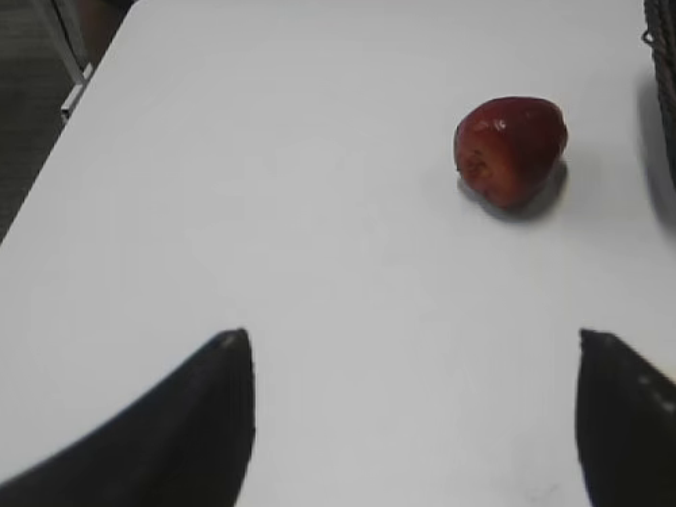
Question: Does a 20 cm opening suffice to grasp the fruit located at x=509, y=143 across its width?
Answer: yes

